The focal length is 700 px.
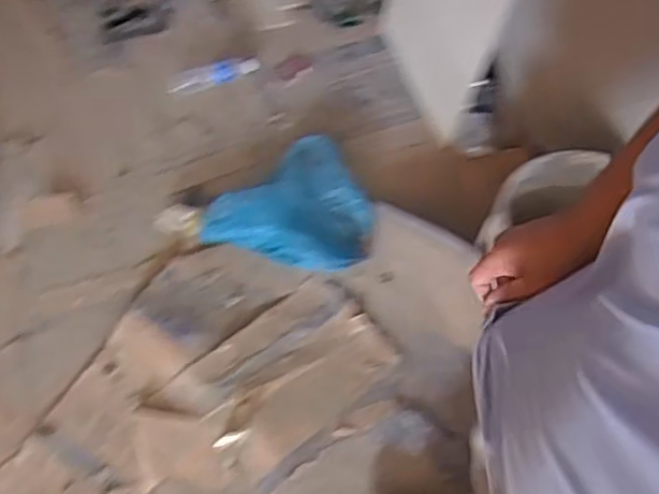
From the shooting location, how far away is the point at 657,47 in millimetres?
1022

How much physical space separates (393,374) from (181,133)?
78.6 centimetres

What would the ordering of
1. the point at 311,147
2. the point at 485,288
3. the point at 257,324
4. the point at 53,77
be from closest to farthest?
1. the point at 485,288
2. the point at 257,324
3. the point at 311,147
4. the point at 53,77

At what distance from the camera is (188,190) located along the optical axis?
1.699 meters

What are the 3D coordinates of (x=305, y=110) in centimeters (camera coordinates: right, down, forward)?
(-6.2, -35.0, 179.3)

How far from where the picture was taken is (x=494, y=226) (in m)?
1.392

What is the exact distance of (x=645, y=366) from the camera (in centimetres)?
27.7

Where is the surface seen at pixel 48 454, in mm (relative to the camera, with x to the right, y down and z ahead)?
(-556, 411, 1386)

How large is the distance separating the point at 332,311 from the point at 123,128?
0.732 metres

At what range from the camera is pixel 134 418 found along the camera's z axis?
1429mm

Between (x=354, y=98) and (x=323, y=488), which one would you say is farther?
(x=354, y=98)

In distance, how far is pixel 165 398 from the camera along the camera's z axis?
143.4 cm

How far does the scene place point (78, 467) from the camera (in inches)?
54.83

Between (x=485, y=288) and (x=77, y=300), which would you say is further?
(x=77, y=300)

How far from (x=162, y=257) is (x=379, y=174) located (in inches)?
21.81

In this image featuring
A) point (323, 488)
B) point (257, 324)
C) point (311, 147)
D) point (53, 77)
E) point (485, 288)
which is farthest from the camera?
point (53, 77)

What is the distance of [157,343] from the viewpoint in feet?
4.859

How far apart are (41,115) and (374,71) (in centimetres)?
86.8

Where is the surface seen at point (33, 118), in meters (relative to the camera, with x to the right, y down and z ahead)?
(-0.752, -0.326, 1.781)

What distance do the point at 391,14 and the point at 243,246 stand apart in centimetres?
75.1

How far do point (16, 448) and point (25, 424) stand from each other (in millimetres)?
48

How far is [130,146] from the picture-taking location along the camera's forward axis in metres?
1.758

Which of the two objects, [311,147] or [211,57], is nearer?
[311,147]
